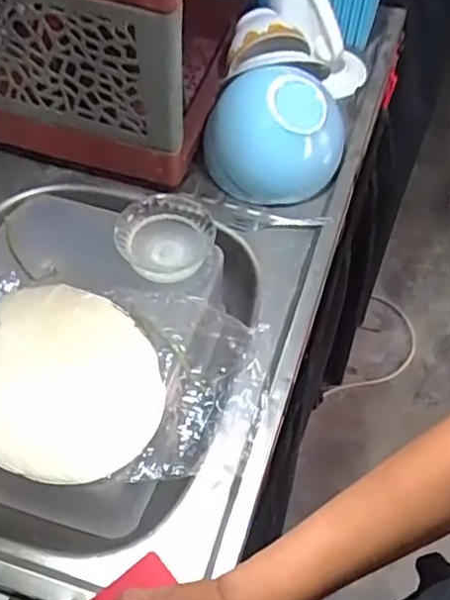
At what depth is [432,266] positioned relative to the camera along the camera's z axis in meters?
1.97

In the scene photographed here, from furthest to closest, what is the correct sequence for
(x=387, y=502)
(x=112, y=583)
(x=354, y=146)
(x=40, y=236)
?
(x=354, y=146) > (x=40, y=236) > (x=112, y=583) > (x=387, y=502)

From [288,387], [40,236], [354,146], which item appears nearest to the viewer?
[288,387]

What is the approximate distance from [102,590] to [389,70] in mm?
867

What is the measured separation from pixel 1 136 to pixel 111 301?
0.33 metres

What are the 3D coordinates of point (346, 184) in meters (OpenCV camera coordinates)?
(0.155, -0.141, 0.848)

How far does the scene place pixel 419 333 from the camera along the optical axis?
5.794ft

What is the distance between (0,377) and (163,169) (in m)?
0.35

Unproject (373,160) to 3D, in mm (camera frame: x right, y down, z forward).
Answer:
(228, -206, 1030)

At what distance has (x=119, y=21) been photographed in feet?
2.23

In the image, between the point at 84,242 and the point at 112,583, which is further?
the point at 84,242

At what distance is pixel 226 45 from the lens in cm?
95.4

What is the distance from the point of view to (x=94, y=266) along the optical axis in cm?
81.6

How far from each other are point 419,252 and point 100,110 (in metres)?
1.40

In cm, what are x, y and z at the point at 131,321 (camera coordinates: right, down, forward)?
(-10.1, 2.6, 67.6)

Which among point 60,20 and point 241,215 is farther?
point 241,215

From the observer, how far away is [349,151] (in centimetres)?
89.0

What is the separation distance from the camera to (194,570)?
1.846ft

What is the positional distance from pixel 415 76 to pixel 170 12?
56.2cm

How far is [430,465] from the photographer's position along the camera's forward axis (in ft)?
1.40

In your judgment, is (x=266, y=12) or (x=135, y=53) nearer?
(x=135, y=53)

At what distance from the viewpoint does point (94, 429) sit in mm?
607

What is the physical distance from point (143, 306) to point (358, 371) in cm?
109.2
